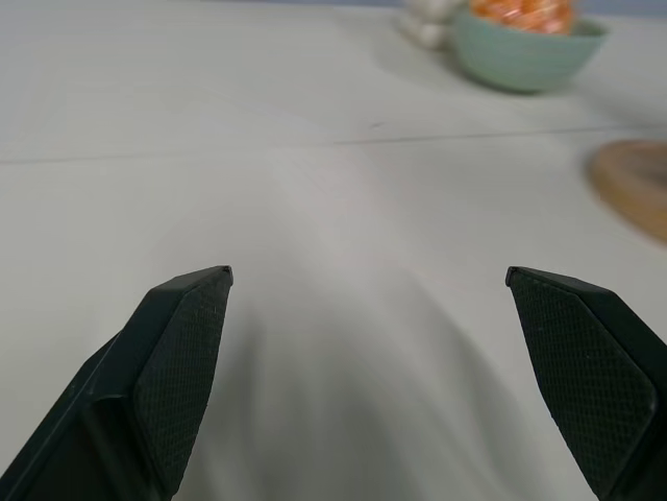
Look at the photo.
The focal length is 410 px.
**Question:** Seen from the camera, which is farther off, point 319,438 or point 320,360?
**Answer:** point 320,360

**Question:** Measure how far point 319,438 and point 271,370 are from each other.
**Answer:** 1.1 inches

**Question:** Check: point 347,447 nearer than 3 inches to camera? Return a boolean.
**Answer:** false

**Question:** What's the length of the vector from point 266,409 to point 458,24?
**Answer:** 13.7 inches

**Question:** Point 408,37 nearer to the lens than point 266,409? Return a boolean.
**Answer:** false

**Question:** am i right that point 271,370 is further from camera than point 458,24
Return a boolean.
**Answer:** false

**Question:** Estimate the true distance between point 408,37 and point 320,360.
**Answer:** 16.5 inches

